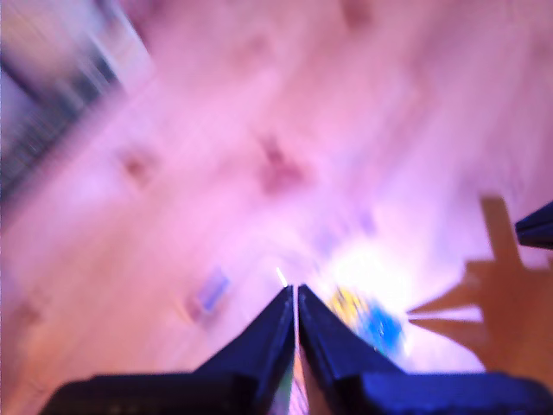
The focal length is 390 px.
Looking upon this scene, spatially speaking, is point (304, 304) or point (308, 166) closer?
point (304, 304)

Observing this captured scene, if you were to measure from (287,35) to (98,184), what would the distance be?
214mm

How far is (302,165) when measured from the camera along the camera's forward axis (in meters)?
0.324

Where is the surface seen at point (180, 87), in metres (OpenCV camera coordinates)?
(-0.092, -0.112, 0.352)

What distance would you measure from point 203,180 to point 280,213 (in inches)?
2.77

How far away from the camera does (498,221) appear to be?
0.989 ft

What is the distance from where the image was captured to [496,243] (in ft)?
0.973

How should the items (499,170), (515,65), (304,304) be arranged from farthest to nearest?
(515,65) > (499,170) > (304,304)

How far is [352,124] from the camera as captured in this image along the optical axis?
0.334 m

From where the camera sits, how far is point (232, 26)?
0.370 m

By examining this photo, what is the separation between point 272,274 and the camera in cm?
29.7

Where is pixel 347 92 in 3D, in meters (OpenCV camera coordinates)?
(0.057, -0.105, 0.344)

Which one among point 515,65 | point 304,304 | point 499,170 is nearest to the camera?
point 304,304

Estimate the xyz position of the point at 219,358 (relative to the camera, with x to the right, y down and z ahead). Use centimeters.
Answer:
(-1.4, 3.2, 8.6)

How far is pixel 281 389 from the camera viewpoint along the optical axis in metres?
0.099

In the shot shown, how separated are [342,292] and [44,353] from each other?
8.73 inches

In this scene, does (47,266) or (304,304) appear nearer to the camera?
(304,304)

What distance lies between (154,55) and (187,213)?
15.9 cm

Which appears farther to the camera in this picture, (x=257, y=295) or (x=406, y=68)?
(x=406, y=68)

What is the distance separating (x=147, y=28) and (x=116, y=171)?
0.481 ft

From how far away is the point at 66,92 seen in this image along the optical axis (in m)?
0.348

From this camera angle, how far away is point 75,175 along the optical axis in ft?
1.081

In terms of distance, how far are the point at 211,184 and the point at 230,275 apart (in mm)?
77
